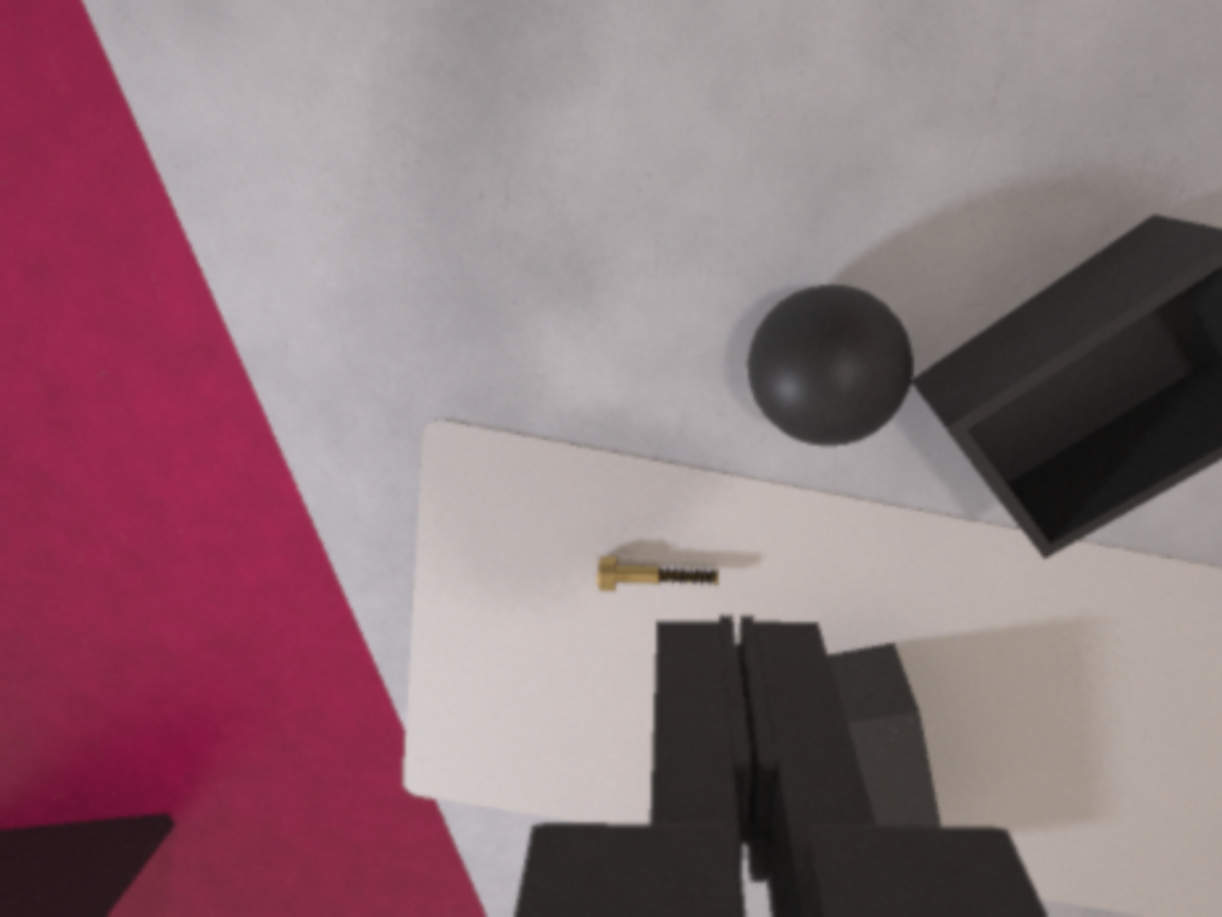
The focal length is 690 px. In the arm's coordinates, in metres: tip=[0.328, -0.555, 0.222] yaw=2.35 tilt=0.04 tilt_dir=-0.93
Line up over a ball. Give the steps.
Ball: pixel (830, 364)
Going straight down, the gripper lands at: (713, 331)
Offset right in the image ≈ 0.035 m
Offset up in the image ≈ 0.006 m (as if seen from straight overhead; perspective puts the point's pixel below the landing spot)
Image right, in the arm's axes = (cos(yaw), sin(yaw)) = (cos(2.35), sin(2.35)) = (-0.703, 0.711)
Image up, in the arm's axes = (-sin(yaw), cos(yaw)) = (-0.711, -0.703)
Move = offset right · image right + offset up · image up = 0.035 · (-0.703, 0.711) + 0.006 · (-0.711, -0.703) = (-0.029, 0.021) m
Goal = tip + move = (0.328, -0.555) + (-0.029, 0.021) = (0.299, -0.534) m
Distance to move = √((-0.029)² + 0.021²) = 0.036 m
Lined up before moving (within 0.02 m)? 0.036 ≥ 0.02, so no
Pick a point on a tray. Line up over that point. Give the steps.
Tray: pixel (1125, 388)
Going straight down, the gripper lands at: (713, 331)
Offset right in the image ≈ 0.161 m
Offset up in the image ≈ -0.018 m
Image right, in the arm's axes = (cos(yaw), sin(yaw)) = (cos(2.35), sin(2.35)) = (-0.703, 0.711)
Image up, in the arm's axes = (-sin(yaw), cos(yaw)) = (-0.711, -0.703)
Move = offset right · image right + offset up · image up = 0.161 · (-0.703, 0.711) + (-0.018) · (-0.711, -0.703) = (-0.100, 0.127) m
Goal = tip + move = (0.328, -0.555) + (-0.100, 0.127) = (0.228, -0.428) m
Distance to move = √((-0.100)² + 0.127²) = 0.162 m
Lined up before moving (within 0.02 m)? 0.162 ≥ 0.02, so no
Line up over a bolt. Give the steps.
Bolt: pixel (649, 575)
Going straight down, the gripper lands at: (713, 331)
Offset right in the image ≈ -0.023 m
Offset up in the image ≈ -0.108 m
Image right, in the arm's axes = (cos(yaw), sin(yaw)) = (cos(2.35), sin(2.35)) = (-0.703, 0.711)
Image up, in the arm's axes = (-sin(yaw), cos(yaw)) = (-0.711, -0.703)
Move = offset right · image right + offset up · image up = -0.023 · (-0.703, 0.711) + (-0.108) · (-0.711, -0.703) = (0.093, 0.060) m
Goal = tip + move = (0.328, -0.555) + (0.093, 0.060) = (0.421, -0.495) m
Distance to move = √(0.093² + 0.060²) = 0.111 m
Lined up before moving (within 0.02 m)? 0.111 ≥ 0.02, so no
